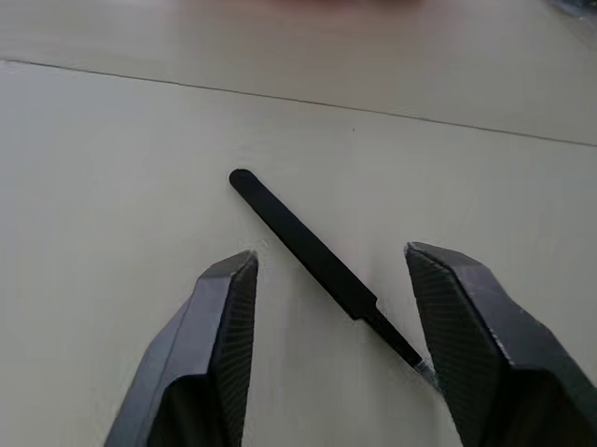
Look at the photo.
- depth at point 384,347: 113mm.
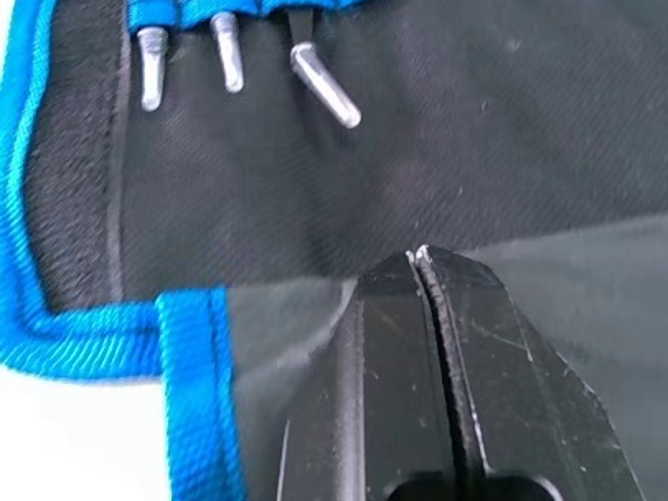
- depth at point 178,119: 128mm.
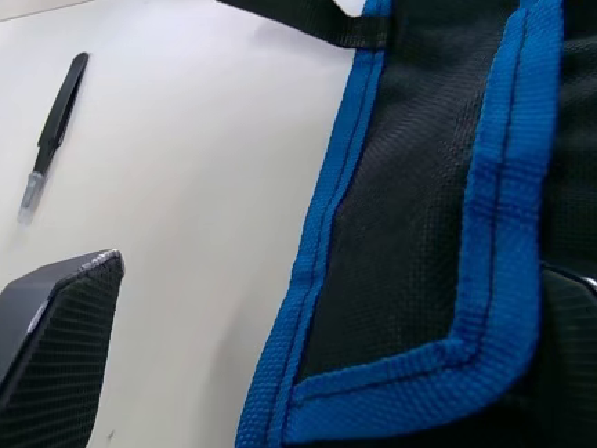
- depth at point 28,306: 69mm.
